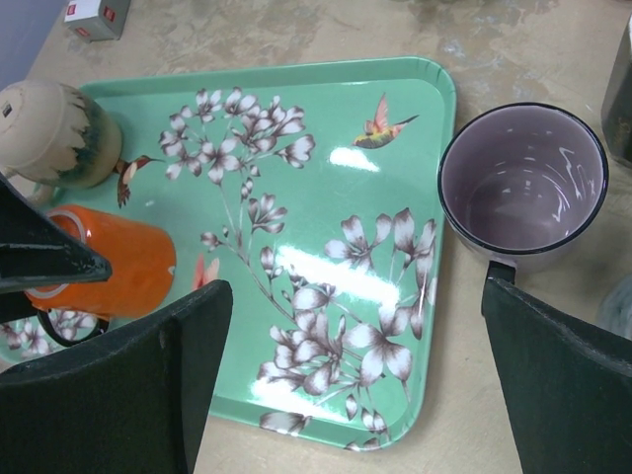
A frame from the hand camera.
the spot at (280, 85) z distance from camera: 41.5 cm
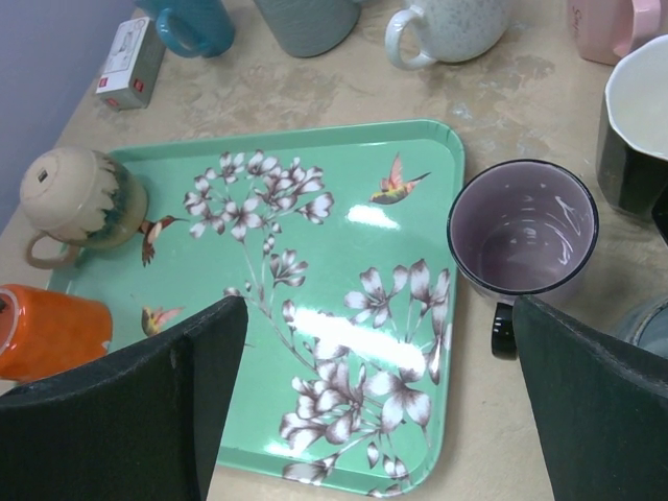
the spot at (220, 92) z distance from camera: 55.2 cm
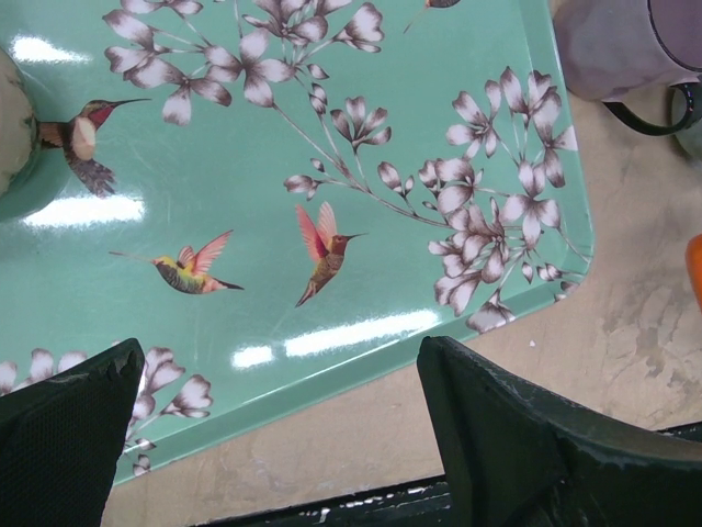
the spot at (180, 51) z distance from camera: 28.2 cm
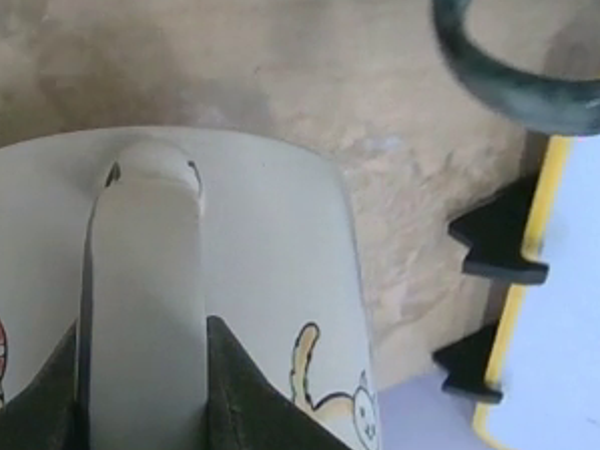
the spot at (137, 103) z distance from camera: 23.2 cm
